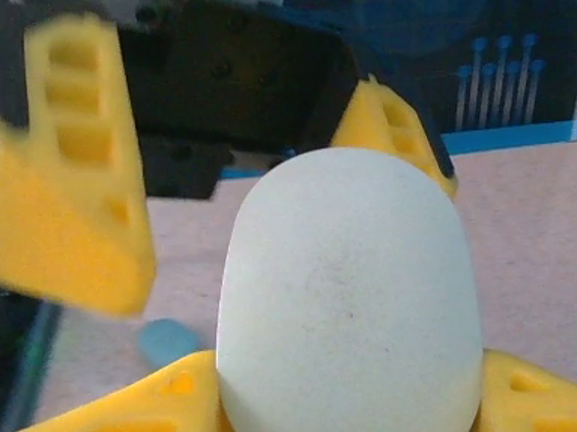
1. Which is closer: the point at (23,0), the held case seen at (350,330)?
Looks like the held case seen at (350,330).
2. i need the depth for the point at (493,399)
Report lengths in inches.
That's 2.9 in.
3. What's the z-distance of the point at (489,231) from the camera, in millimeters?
I'd estimate 656 mm.
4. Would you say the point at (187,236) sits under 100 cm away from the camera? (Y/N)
Y
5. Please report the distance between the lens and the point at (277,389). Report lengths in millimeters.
Its depth is about 84 mm.
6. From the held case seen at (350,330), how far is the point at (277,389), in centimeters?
About 1.3 cm, straight-line.
